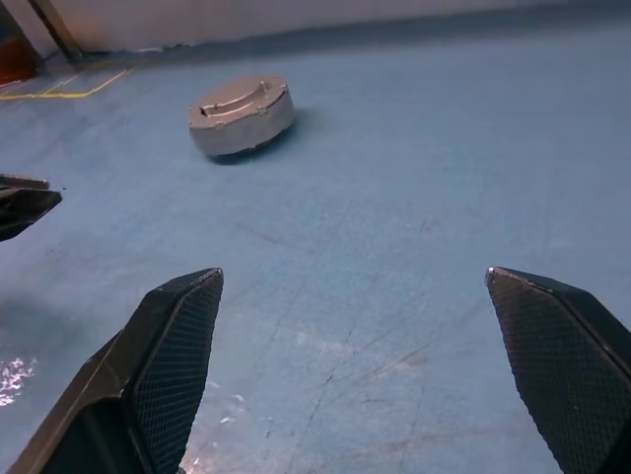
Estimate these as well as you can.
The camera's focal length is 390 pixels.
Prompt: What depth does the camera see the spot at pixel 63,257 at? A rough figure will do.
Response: 31 centimetres.

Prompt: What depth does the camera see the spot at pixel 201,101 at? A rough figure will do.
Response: 36 centimetres.

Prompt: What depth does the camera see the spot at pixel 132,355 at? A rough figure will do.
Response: 6 centimetres.

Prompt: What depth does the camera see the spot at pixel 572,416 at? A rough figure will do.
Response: 7 centimetres.

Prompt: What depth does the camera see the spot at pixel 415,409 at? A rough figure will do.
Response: 16 centimetres.

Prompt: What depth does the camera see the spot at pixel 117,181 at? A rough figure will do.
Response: 40 centimetres.

